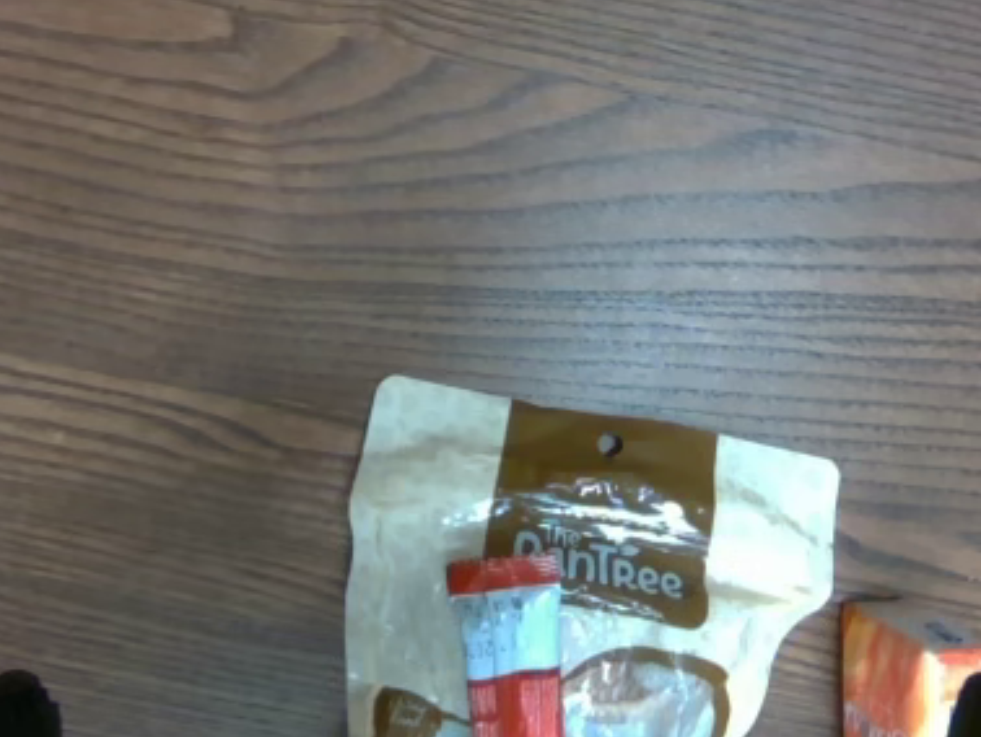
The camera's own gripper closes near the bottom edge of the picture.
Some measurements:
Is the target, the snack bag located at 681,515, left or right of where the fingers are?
Aligning the TCP with the snack bag located at 681,515 requires a shift to the right.
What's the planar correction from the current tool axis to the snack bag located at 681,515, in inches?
In the gripper frame, pointing the fingers straight at the snack bag located at 681,515 calls for a shift of 2.4 in right and 2.8 in down.
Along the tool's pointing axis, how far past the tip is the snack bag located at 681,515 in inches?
Depth-wise, along the approach, the snack bag located at 681,515 lies in front of the fingers by 6.1 in.
